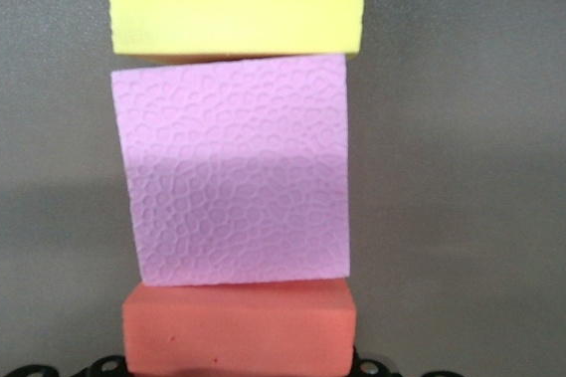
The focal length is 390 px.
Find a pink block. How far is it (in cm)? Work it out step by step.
Pixel: (235, 145)
Edges: (228, 61), (240, 282)
Size in the image = √((240 − 228)² + (282 − 61)²) = 221 px
Actual size ≈ 6.0 cm
Depth = focal length × actual size ÷ size in the image = 390 × 6.0 ÷ 221 = 10.6 cm
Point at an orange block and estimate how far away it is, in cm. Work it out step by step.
Pixel: (277, 329)
Edges: (124, 329), (354, 329)
Size in the image = 354 − 124 = 230 px
Actual size ≈ 6.4 cm
Depth = focal length × actual size ÷ size in the image = 390 × 6.4 ÷ 230 = 10.9 cm
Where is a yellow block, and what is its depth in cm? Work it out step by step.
Pixel: (239, 4)
Edges: (110, 4), (362, 4)
Size in the image = 362 − 110 = 252 px
Actual size ≈ 6.0 cm
Depth = focal length × actual size ÷ size in the image = 390 × 6.0 ÷ 252 = 9.3 cm
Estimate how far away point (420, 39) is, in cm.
14.8
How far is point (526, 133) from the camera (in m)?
0.155
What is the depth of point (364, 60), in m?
0.151
